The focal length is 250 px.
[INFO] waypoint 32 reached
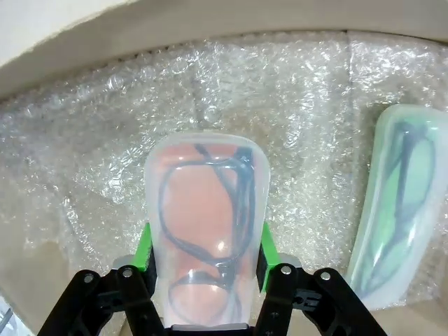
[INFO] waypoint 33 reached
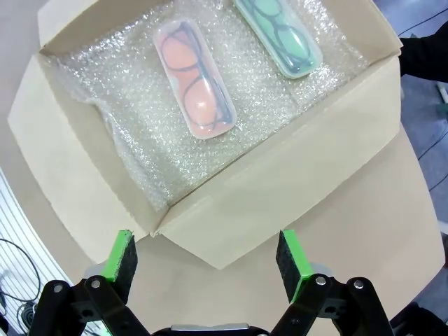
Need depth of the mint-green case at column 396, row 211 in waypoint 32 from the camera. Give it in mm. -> ~143 millimeters
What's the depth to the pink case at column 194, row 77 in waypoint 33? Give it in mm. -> ~312 millimeters
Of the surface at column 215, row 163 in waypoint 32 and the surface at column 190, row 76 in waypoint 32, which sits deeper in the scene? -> The surface at column 190, row 76 in waypoint 32
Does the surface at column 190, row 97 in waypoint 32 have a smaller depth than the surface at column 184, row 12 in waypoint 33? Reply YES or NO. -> YES
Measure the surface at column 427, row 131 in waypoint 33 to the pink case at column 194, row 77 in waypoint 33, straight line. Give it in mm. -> ~1647 millimeters
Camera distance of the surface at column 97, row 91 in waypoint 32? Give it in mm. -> ~143 millimeters
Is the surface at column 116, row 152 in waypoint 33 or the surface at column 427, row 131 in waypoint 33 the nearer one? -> The surface at column 116, row 152 in waypoint 33
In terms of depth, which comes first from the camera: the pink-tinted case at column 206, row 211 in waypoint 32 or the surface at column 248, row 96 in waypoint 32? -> The pink-tinted case at column 206, row 211 in waypoint 32
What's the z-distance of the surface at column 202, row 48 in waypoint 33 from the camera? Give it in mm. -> ~308 millimeters
